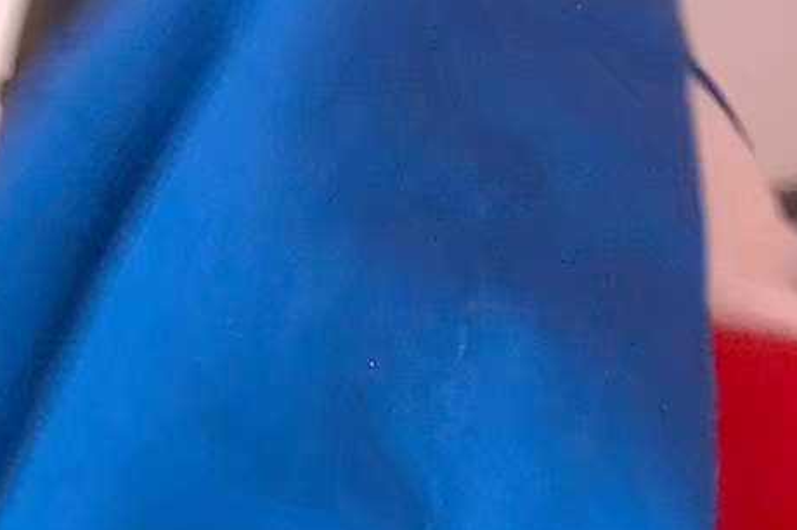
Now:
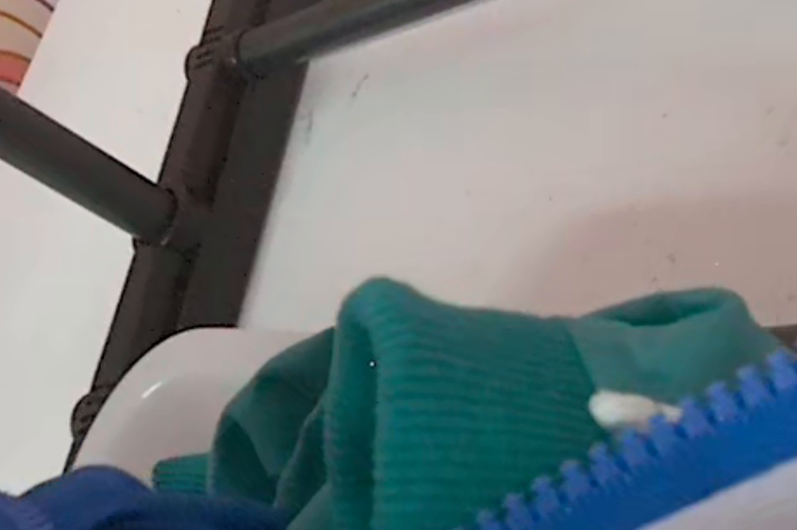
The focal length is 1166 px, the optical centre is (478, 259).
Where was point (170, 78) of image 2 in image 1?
out of view
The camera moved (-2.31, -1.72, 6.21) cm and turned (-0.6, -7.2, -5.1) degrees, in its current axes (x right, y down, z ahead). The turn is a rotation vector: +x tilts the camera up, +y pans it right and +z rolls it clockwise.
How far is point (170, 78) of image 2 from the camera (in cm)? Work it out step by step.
In image 1: out of view, so can't triangulate
Estimated depth ≈ 61.3 cm
